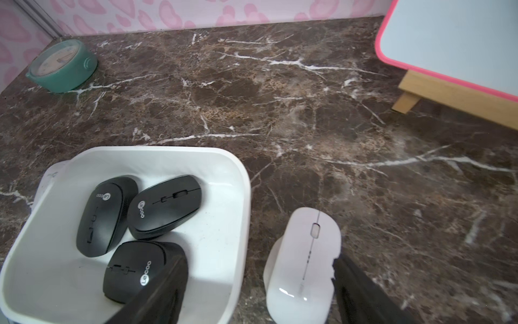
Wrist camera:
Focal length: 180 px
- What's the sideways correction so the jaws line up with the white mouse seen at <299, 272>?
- Right 3.9 cm.
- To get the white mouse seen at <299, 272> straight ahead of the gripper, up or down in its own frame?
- Down.
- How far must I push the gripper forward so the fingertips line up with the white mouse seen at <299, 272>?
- Approx. 4.7 cm.
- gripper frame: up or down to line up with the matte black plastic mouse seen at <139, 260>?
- Down.
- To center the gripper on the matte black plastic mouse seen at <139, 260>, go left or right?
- Left.
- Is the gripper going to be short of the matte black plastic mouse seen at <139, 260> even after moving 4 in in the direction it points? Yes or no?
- No.
